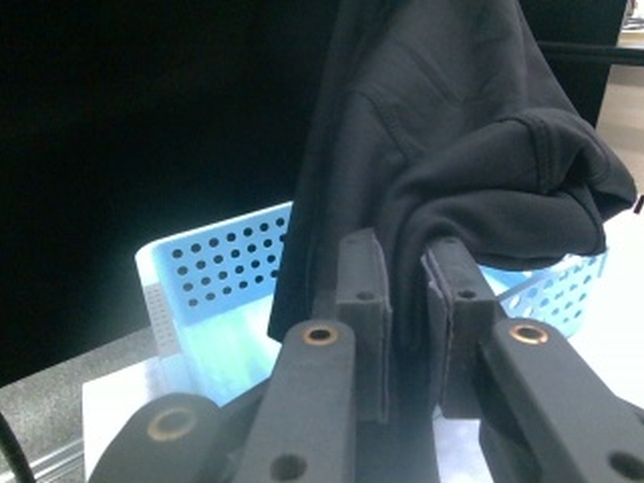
Query: Can you measure the point at 532,210 to the point at 59,45? Use m.
Result: Around 0.893 meters.
Query: Camera-to-basket @ 224,264 range? Use m.
Result: Roughly 0.390 meters.
Query: Compute the depth of the point at 276,228 in camera coordinates. Use m.
Result: Roughly 0.398 meters from the viewpoint.
Query: Please report the distance between the lens and the point at 532,210. Use m.
Result: Estimated at 0.123 meters.
Query: How far back from the lens is the point at 395,395? Use m.
Result: Somewhere near 0.094 meters.
Query: How far off is the point at 117,43 from the basket @ 224,264? Use m.
Result: Just about 0.633 meters.
